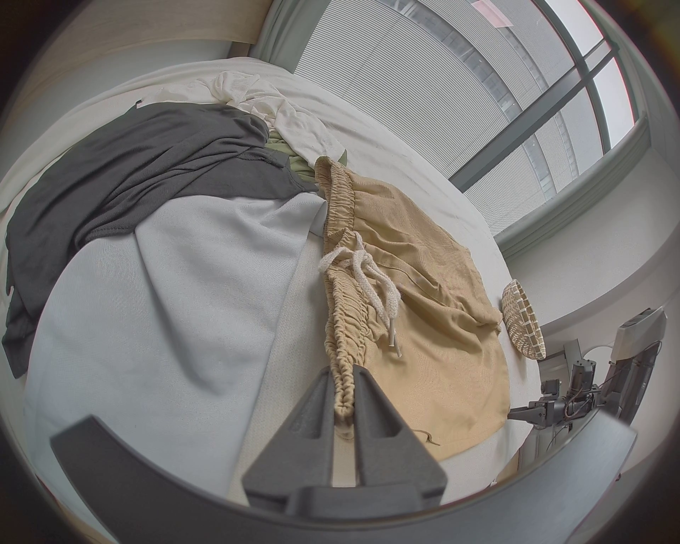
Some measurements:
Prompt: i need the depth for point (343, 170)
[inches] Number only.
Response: 8.1

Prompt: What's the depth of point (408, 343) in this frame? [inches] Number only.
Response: 7.4

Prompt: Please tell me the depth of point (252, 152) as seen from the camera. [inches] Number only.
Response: 6.3

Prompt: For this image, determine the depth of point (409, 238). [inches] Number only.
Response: 8.4

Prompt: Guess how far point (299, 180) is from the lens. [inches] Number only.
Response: 7.8

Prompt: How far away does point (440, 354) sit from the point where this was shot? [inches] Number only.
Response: 8.2

